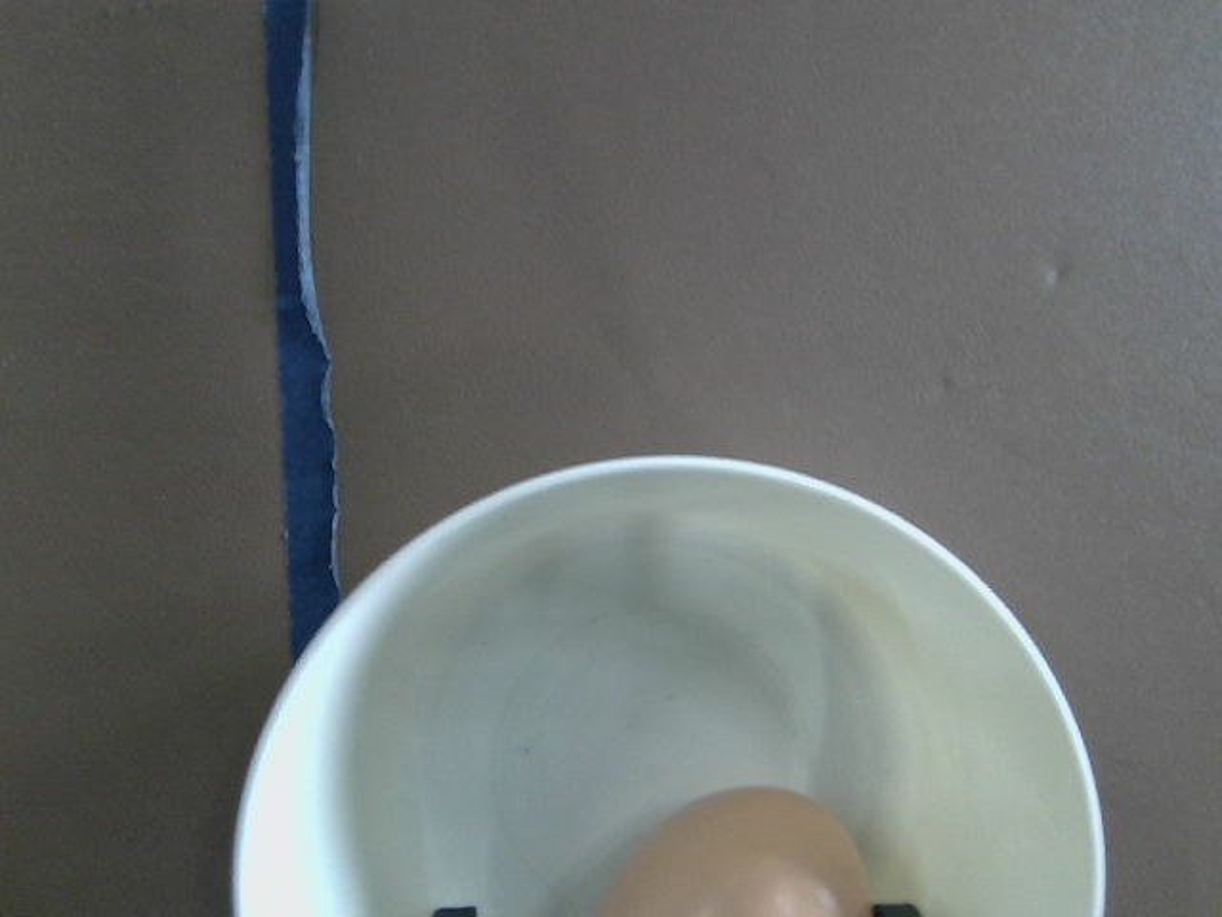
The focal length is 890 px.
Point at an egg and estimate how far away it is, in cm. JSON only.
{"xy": [743, 856], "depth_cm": 15.1}
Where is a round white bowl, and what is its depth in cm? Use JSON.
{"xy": [480, 652], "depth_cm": 16.0}
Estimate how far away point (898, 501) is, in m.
0.168
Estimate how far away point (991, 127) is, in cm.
16.6
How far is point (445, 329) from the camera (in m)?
0.165
